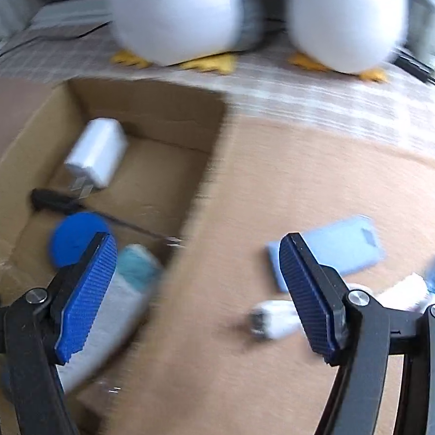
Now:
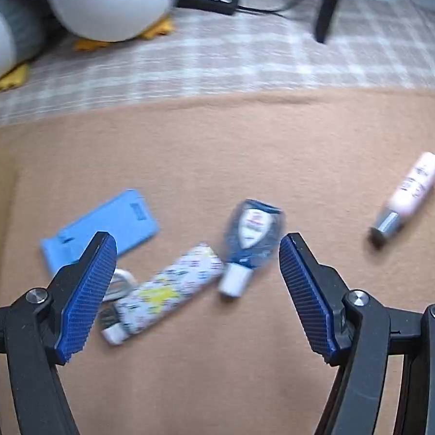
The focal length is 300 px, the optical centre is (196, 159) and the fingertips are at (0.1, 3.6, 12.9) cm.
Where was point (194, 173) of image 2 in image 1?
[410, 216]
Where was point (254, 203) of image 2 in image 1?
out of view
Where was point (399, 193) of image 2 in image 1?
out of view
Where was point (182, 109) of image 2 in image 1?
[402, 158]
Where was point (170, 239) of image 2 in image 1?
[389, 267]
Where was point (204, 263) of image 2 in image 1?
[418, 291]
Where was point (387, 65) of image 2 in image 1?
out of view
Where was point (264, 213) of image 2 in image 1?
out of view
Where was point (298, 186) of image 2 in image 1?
out of view
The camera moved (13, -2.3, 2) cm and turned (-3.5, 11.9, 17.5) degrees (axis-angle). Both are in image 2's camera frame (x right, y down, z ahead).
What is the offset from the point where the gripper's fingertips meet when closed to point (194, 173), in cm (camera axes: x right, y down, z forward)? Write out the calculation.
Same point in image 1: (410, 216)
Lens distortion: too large to triangulate
Depth by eye ≈ 20.0 cm
Right of the camera = (x − centre x) × depth / focal length = (194 − 196) × 20.0 / 300 = -0.1 cm
Down from the camera = (y − centre y) × depth / focal length = (173 − 159) × 20.0 / 300 = 0.9 cm
From the fingertips = (right, down, depth) − fingertips = (-0.1, 0.9, 20.0) − (0.1, 3.6, 12.9) = (-0.2, -2.7, 7.1) cm
If I closed now, would that point be between the fingertips? no
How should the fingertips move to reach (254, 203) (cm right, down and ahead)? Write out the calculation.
Same point in image 1: out of view, so can't triangulate
Depth by eye ≈ 16.8 cm
Right of the camera = (x − centre x) × depth / focal length = (254 − 196) × 16.8 / 300 = 3.2 cm
Down from the camera = (y − centre y) × depth / focal length = (203 − 159) × 16.8 / 300 = 2.5 cm
From the fingertips = (right, down, depth) − fingertips = (3.2, 2.5, 16.8) − (0.1, 3.6, 12.9) = (3.1, -1.1, 3.9) cm
If I closed now, would that point be between the fingertips? no
